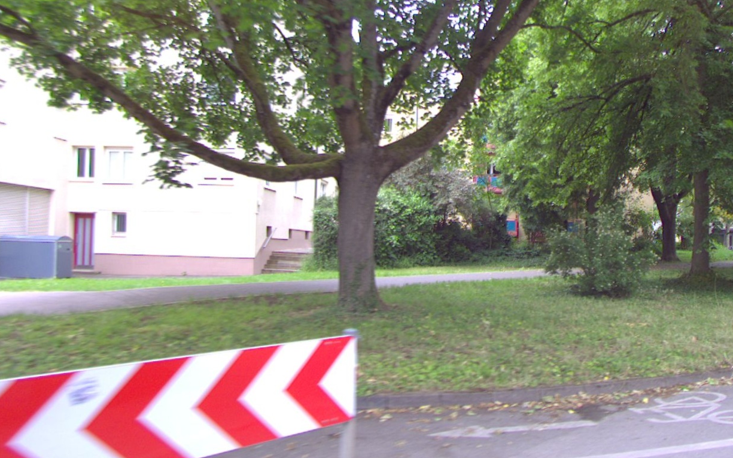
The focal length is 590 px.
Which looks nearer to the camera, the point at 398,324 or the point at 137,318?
the point at 398,324

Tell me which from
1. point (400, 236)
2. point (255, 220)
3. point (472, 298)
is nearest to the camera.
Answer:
point (472, 298)

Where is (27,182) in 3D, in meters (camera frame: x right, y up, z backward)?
(-11.72, 1.56, -21.91)

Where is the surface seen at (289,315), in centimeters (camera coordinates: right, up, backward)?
(-109, -121, -872)

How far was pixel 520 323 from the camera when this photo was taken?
26.6 feet

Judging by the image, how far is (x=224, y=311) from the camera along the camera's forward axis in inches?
360

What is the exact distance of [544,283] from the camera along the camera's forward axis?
14328 mm

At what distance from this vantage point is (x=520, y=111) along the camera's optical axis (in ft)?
48.6

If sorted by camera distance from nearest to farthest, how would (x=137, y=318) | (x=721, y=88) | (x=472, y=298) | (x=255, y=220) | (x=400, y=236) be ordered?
(x=137, y=318)
(x=472, y=298)
(x=721, y=88)
(x=255, y=220)
(x=400, y=236)

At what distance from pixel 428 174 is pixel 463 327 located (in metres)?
18.9

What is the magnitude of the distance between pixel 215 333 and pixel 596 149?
41.1 feet

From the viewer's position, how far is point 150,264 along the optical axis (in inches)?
920

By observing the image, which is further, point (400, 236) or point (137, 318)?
point (400, 236)

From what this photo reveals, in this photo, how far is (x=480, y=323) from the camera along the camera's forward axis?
8.12 meters

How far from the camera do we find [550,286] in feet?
43.8

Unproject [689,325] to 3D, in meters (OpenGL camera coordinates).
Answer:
(4.49, -1.30, -7.89)

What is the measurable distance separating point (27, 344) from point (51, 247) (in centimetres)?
1454

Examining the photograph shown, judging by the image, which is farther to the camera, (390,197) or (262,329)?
(390,197)

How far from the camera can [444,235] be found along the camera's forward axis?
2638 centimetres

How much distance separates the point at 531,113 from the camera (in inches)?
596

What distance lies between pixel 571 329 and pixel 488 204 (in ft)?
79.3

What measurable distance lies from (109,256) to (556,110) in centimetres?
1756

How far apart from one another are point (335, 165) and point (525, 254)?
22.3 m
